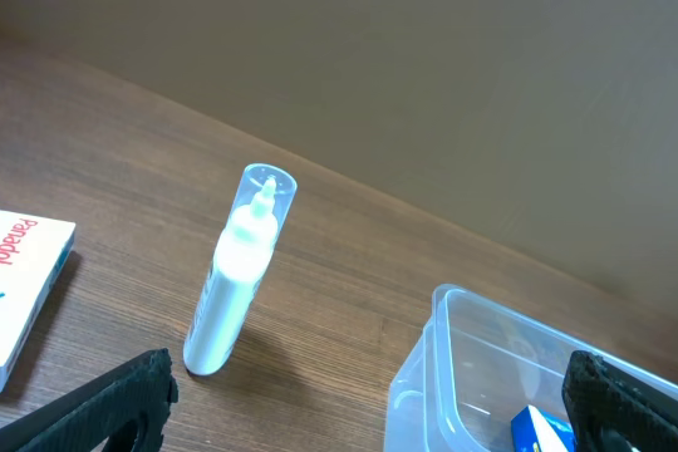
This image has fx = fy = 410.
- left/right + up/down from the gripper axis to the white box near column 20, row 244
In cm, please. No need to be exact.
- The alignment correction needed for the white box near column 20, row 244 in the gripper's own frame is 22 centimetres to the left and 5 centimetres down.
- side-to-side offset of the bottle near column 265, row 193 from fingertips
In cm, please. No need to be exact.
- 6 centimetres to the left, approximately.
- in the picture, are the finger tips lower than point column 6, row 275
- Yes.
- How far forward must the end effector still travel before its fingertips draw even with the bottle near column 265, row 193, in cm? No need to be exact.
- About 14 centimetres.
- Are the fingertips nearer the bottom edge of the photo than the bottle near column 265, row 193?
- Yes.
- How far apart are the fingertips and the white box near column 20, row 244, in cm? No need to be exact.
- 26 centimetres from the fingertips.
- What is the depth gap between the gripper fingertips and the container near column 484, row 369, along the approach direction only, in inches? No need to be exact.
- It's 6 inches.
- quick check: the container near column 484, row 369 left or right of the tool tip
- That's right.
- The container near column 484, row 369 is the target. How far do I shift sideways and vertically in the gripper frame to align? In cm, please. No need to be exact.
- It's 9 centimetres to the right and 16 centimetres down in the gripper's frame.
